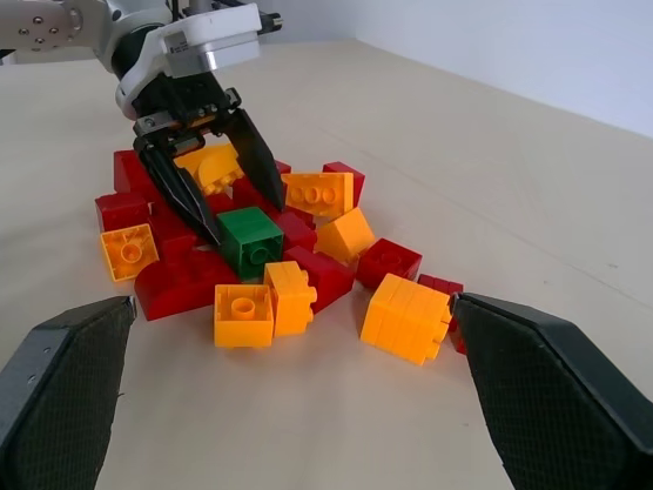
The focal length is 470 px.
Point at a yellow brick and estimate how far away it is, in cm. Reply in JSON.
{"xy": [347, 235], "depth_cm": 30.9}
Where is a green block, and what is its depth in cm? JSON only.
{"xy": [253, 240], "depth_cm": 28.0}
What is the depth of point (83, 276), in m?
0.285
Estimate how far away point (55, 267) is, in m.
0.291
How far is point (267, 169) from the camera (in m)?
0.312
